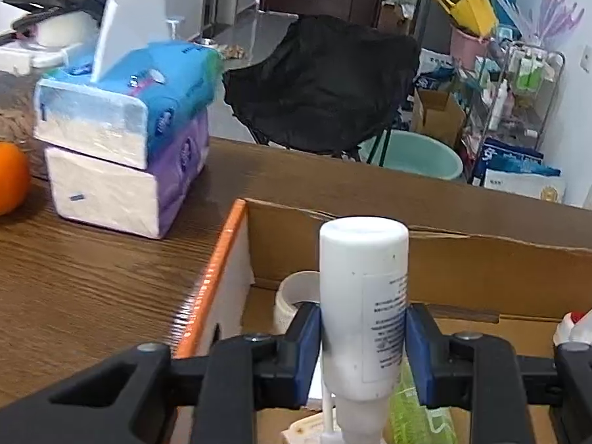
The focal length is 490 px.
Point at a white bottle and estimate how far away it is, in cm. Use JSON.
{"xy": [361, 249], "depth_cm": 12.7}
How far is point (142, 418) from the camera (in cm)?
7.0
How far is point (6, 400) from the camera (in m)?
0.206
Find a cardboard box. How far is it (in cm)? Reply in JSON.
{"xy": [438, 116], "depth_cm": 215.2}
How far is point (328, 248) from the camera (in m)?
0.131
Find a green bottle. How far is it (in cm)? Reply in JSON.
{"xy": [416, 427], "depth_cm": 22.4}
